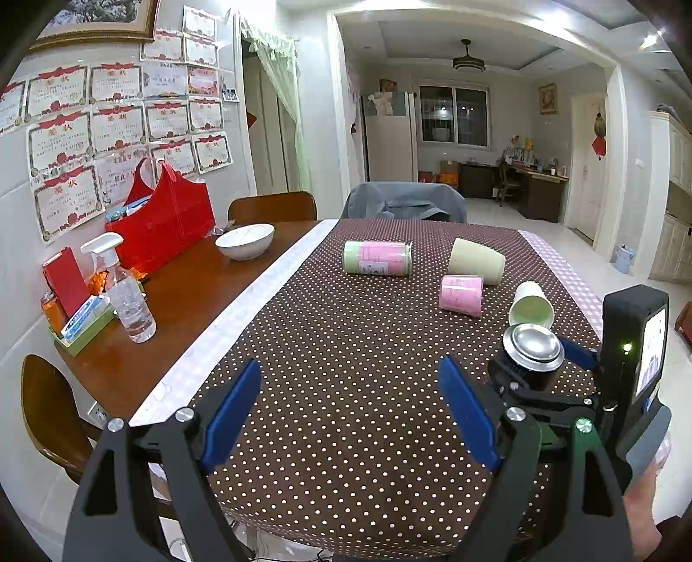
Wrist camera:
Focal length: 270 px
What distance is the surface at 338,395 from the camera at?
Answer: The surface at 338,395 sits 29.4 cm from the camera.
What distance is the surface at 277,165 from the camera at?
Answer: The surface at 277,165 sits 222.6 cm from the camera.
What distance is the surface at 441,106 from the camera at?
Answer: The surface at 441,106 sits 384.1 cm from the camera.
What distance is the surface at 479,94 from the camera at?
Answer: The surface at 479,94 sits 348.7 cm from the camera.
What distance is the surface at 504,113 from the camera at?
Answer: The surface at 504,113 sits 349.1 cm from the camera.
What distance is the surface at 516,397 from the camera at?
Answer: The surface at 516,397 sits 14.6 cm from the camera.
